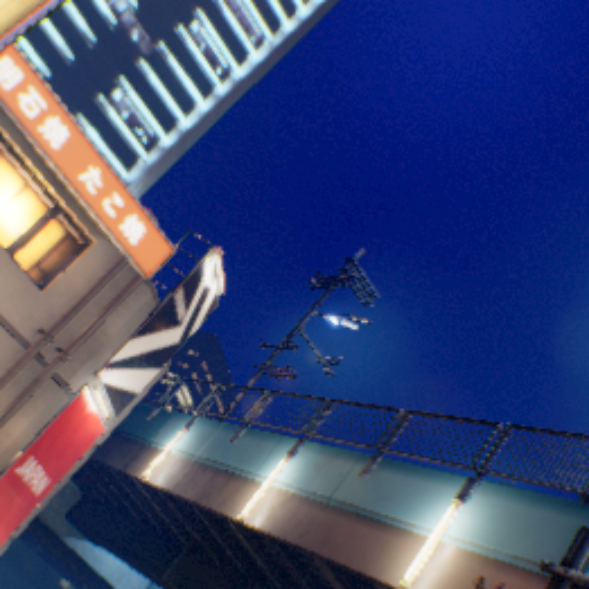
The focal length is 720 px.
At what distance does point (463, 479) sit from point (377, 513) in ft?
5.90

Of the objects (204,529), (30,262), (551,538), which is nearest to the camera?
(551,538)

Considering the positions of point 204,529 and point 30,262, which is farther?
point 204,529

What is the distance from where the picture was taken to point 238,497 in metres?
17.2

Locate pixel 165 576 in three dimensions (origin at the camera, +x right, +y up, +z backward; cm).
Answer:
(-416, -904, -2188)

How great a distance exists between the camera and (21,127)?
1430 cm

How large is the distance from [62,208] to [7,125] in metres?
1.94

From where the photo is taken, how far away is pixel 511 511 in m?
12.7

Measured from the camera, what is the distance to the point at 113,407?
1735 centimetres

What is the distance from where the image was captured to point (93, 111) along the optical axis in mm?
44926

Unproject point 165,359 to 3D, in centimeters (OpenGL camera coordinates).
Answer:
(-348, -179, -1866)

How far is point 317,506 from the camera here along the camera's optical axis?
15.4 metres

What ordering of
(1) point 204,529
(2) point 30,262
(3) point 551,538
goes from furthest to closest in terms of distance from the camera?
1. (1) point 204,529
2. (2) point 30,262
3. (3) point 551,538

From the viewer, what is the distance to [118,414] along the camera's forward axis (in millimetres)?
17812

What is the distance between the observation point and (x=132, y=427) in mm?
23368

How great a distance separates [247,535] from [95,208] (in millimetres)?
8834

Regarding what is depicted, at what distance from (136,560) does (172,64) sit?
34863 millimetres

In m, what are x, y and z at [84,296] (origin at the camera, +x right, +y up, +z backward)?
(-4.48, -0.09, -14.79)

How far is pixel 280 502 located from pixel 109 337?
212 inches

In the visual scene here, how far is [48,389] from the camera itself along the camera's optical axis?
14.5 metres

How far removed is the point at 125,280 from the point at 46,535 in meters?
18.9

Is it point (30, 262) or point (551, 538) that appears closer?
point (551, 538)
